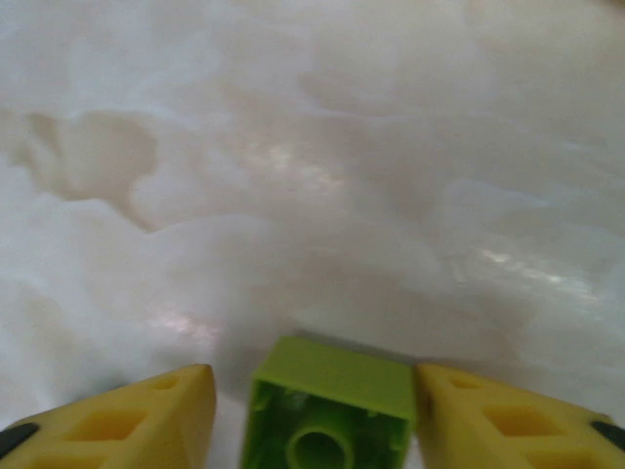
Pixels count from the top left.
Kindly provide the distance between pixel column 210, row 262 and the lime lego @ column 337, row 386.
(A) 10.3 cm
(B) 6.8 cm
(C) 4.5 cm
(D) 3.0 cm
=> C
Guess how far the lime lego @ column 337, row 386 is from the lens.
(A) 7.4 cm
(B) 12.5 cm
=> A
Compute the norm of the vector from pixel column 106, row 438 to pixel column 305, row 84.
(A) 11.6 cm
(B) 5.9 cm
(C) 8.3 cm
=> C
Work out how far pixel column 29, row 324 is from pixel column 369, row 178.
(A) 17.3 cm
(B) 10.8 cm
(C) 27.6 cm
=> B
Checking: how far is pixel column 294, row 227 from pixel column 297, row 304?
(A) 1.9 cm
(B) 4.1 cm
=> A
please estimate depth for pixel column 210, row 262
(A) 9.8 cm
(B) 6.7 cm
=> A
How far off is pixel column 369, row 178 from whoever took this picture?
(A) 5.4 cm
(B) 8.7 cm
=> B
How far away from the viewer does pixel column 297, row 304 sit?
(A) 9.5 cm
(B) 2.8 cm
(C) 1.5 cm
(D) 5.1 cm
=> A
